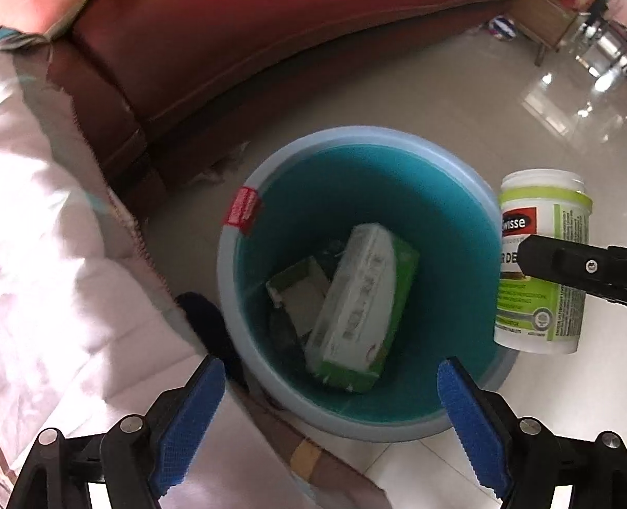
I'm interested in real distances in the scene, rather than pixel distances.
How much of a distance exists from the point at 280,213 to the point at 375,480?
0.562 m

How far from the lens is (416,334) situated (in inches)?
13.78

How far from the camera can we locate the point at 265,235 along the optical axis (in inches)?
10.10

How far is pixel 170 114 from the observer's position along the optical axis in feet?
1.201

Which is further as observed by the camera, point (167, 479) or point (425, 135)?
point (425, 135)

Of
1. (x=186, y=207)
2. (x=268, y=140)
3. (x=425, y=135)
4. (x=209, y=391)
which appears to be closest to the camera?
(x=209, y=391)

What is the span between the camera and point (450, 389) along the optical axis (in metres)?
0.091

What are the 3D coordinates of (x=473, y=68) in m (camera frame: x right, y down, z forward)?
(0.630, -0.774, 1.018)

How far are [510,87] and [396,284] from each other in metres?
1.261

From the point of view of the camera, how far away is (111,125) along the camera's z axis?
1.002 ft

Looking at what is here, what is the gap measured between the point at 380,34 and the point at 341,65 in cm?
13.0

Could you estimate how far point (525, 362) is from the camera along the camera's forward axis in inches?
24.37

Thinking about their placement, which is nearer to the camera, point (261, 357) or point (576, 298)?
point (576, 298)

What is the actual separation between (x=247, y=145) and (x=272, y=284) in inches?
19.67

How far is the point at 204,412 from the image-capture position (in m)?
0.087

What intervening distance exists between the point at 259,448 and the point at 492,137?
1073 mm

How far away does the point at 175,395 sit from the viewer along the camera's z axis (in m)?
0.082

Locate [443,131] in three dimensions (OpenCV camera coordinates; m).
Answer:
(0.378, -0.371, 0.840)

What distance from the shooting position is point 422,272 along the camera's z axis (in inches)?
14.07

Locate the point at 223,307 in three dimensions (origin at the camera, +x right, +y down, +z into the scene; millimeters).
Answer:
(-53, 31, 181)

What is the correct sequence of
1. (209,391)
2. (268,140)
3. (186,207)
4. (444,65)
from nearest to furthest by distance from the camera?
(209,391) < (186,207) < (268,140) < (444,65)

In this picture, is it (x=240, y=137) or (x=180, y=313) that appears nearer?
(x=180, y=313)

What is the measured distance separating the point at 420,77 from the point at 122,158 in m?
0.959
